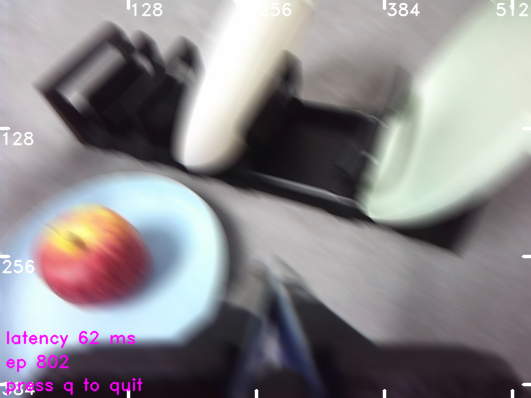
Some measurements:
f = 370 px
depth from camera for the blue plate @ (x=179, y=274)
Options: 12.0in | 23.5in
12.0in
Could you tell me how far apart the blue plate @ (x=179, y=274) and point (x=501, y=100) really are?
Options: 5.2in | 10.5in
10.5in
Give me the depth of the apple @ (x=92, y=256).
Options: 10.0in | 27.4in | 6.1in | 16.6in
10.0in
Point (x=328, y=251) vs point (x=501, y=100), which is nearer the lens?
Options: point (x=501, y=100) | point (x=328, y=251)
point (x=501, y=100)
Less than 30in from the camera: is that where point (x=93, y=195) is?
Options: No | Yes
Yes
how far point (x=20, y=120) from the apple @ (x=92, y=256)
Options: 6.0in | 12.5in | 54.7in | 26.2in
12.5in
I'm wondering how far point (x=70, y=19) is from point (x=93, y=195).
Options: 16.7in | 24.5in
16.7in
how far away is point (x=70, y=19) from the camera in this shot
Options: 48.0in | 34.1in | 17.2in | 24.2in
24.2in
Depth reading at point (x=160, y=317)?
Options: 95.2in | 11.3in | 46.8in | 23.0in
11.3in
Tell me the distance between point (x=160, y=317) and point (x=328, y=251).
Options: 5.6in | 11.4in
5.6in
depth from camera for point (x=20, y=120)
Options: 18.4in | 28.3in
18.4in
